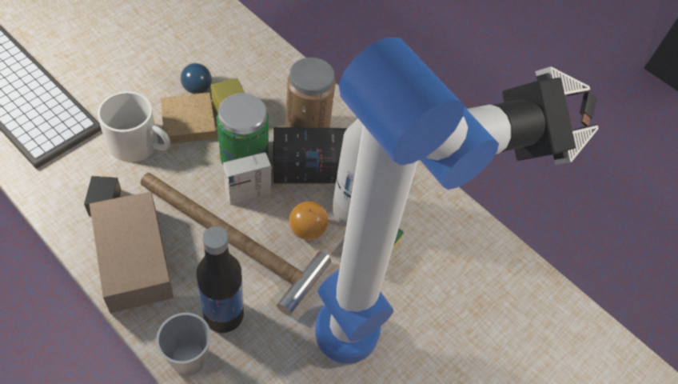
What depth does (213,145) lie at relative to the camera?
3.851ft

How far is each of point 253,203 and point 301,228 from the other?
11.7cm

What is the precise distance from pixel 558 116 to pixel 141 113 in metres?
0.709

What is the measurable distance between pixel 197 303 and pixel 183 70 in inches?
17.23

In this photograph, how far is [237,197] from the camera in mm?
1099

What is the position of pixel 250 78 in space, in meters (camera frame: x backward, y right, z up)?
(-1.270, -0.168, 0.215)

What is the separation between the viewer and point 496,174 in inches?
89.46

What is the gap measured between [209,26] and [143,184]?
0.407m

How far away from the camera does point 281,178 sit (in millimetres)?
1128

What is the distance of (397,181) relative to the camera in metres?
0.614

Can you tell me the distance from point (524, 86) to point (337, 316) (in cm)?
37.7

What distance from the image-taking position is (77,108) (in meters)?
1.168

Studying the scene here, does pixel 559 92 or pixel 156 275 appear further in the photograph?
pixel 156 275

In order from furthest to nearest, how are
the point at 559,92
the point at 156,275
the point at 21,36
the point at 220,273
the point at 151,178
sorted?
the point at 21,36
the point at 151,178
the point at 156,275
the point at 220,273
the point at 559,92

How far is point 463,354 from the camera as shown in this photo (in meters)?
1.003

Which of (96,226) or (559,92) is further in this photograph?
(96,226)

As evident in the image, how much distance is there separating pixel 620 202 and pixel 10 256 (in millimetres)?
1935

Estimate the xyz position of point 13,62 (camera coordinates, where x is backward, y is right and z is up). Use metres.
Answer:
(-1.213, -0.591, 0.236)

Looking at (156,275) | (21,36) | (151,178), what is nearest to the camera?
(156,275)

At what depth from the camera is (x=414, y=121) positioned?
20.16 inches

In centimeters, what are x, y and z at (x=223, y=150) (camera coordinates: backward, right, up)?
(-110.1, -19.1, 6.9)

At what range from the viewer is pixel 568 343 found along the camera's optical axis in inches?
40.51
